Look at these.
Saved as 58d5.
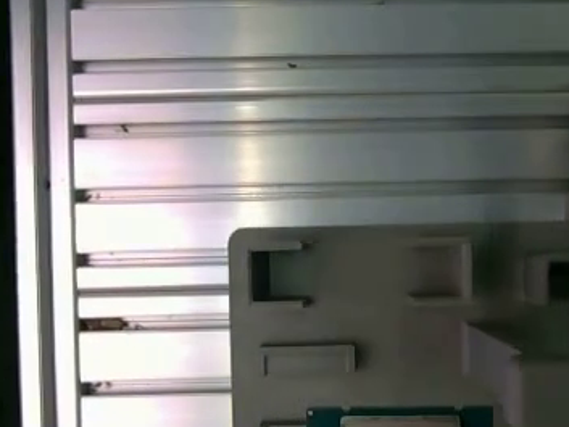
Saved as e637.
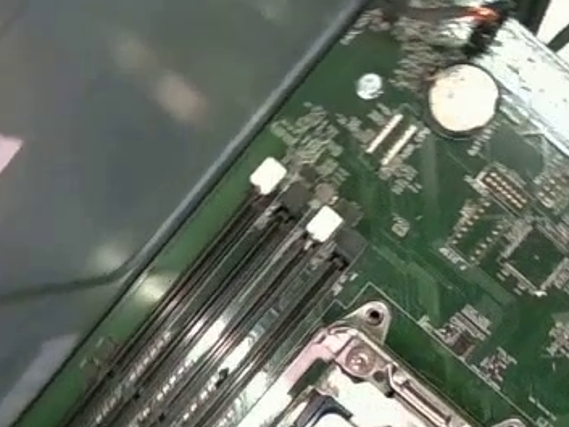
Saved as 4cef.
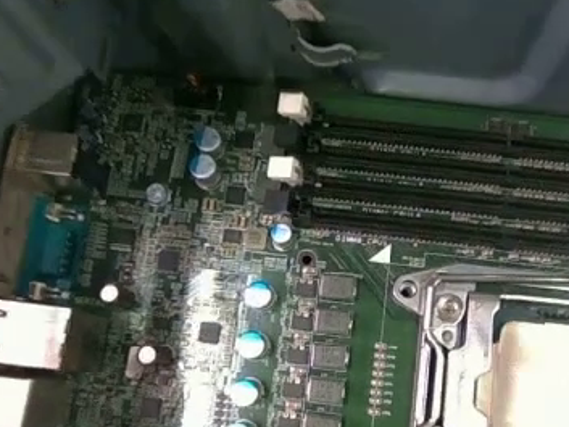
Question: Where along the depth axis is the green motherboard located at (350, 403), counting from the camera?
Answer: Roughly 189 millimeters.

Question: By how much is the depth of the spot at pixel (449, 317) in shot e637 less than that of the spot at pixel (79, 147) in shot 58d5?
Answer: 220 millimeters.

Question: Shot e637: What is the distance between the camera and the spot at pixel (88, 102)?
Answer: Roughly 108 millimeters.

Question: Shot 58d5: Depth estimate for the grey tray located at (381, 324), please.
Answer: Roughly 381 millimeters.

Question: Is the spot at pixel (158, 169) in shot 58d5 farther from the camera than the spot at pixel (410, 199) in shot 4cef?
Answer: Yes.

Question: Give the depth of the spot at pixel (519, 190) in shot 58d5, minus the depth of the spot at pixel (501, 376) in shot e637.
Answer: 195 millimeters.

